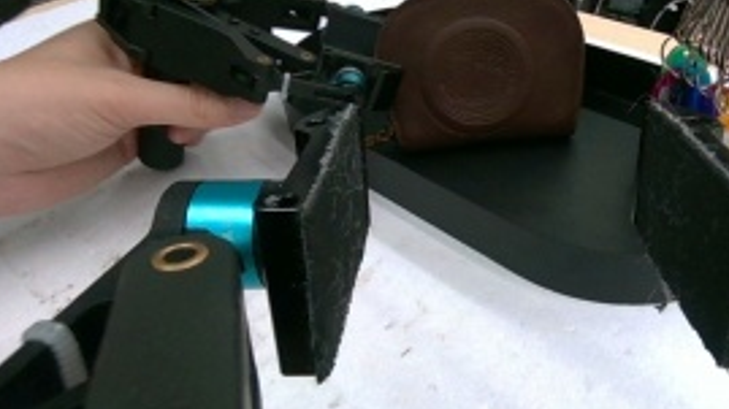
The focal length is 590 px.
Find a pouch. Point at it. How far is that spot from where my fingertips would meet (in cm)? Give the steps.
Where the fingertips would meet: at (501, 225), depth ≈ 11.2 cm
Pouch: at (486, 79), depth ≈ 29.4 cm
Forward = object depth - fingertip depth = 29.4 - 11.2 = 18.2 cm
Right of the fingertips ≈ 0.7 cm
Down from the fingertips ≈ -6.0 cm
Straight-line distance = √(forward² + right² + down²) = √(18.2² + 0.7² + (-6.0)²) = 19.2 cm
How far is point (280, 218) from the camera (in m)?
0.077
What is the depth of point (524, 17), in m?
0.283
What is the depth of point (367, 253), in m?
0.273
